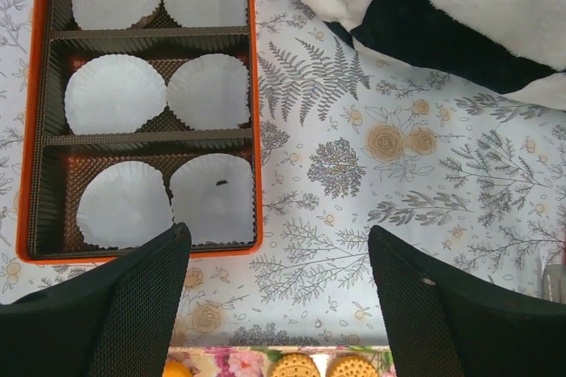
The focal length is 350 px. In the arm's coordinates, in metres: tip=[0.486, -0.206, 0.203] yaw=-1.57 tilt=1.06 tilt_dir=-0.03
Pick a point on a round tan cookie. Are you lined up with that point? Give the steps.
Round tan cookie: at (351, 362)
Spot straight below the gripper: (271, 242)
Error right in the picture ≈ 0.074 m
Error up in the picture ≈ -0.109 m
Picture right, in the arm's axes = (cos(yaw), sin(yaw)) = (cos(-1.57), sin(-1.57)) = (0.001, -1.000)
Picture up, in the arm's axes = (-sin(yaw), cos(yaw)) = (1.000, 0.001)
Move = error right × picture right + error up × picture up = 0.074 × (0.001, -1.000) + (-0.109) × (1.000, 0.001) = (-0.109, -0.074) m
Goal = tip + move = (0.486, -0.206) + (-0.109, -0.074) = (0.377, -0.280) m
Length of the move = √((-0.109)² + (-0.074)²) = 0.132 m
Lined up (within 0.02 m)? 0.132 ≥ 0.02, so no
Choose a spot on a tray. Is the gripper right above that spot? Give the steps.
Tray: at (65, 158)
Spot straight below the gripper: (271, 242)
Error right in the picture ≈ -0.197 m
Error up in the picture ≈ 0.077 m
Picture right, in the arm's axes = (cos(yaw), sin(yaw)) = (cos(-1.57), sin(-1.57)) = (0.001, -1.000)
Picture up, in the arm's axes = (-sin(yaw), cos(yaw)) = (1.000, 0.001)
Move = error right × picture right + error up × picture up = -0.197 × (0.001, -1.000) + 0.077 × (1.000, 0.001) = (0.077, 0.197) m
Goal = tip + move = (0.486, -0.206) + (0.077, 0.197) = (0.563, -0.009) m
Length of the move = √(0.077² + 0.197²) = 0.212 m
Lined up (within 0.02 m)? 0.212 ≥ 0.02, so no
